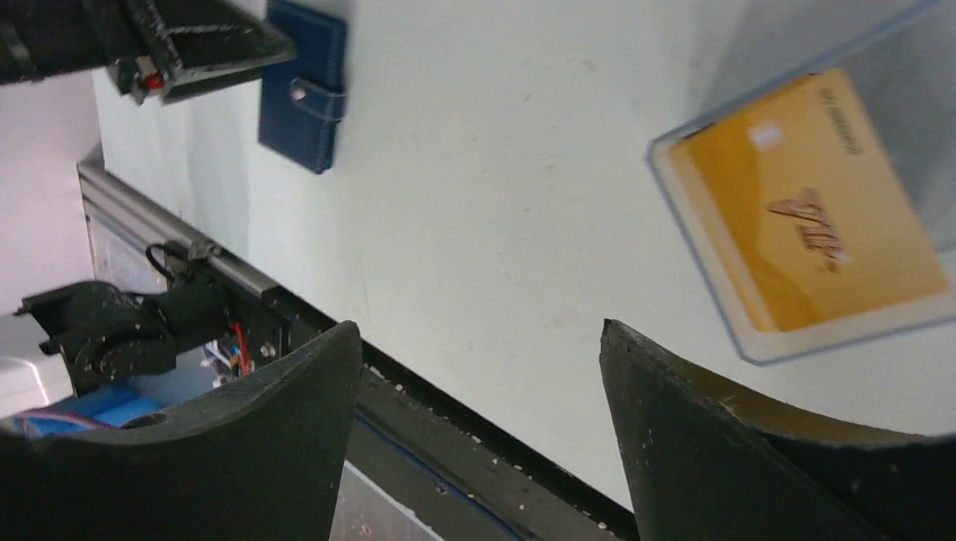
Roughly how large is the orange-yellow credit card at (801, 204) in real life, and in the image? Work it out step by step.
Actual size: about 8.6 cm
Edges: (752, 104), (856, 314)
Apparent size = sqrt((856 - 752)^2 + (314 - 104)^2) = 234 px
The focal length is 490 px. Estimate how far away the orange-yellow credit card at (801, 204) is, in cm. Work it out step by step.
Distance = focal length * actual size / apparent size = 490 * 8.6 / 234 = 18.0 cm
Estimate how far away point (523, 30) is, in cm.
25.5
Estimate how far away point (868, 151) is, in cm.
16.2
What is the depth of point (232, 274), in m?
0.47
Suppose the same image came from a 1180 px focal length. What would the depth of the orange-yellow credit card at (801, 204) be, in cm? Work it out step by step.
Distance = focal length * actual size / apparent size = 1180 * 8.6 / 234 = 43.4 cm
